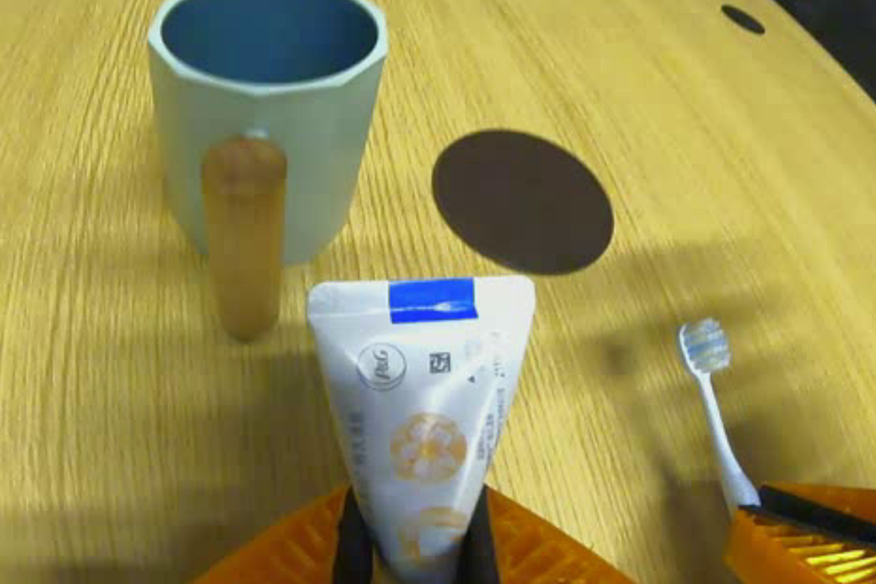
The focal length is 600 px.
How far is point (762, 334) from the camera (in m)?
0.295
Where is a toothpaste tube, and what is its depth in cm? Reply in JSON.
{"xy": [424, 340], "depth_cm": 12.1}
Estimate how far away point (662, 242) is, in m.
0.319
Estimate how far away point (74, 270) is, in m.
0.225
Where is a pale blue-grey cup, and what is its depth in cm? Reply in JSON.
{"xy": [274, 95], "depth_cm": 17.4}
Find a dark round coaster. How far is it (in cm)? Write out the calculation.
Pixel: (524, 204)
Endpoints: (438, 159), (608, 244)
Apparent size = √((608 − 438)² + (244 − 159)²) = 190 px
Actual size ≈ 10.3 cm
Depth = focal length × actual size / apparent size = 600 × 10.3 / 190 = 32.5 cm
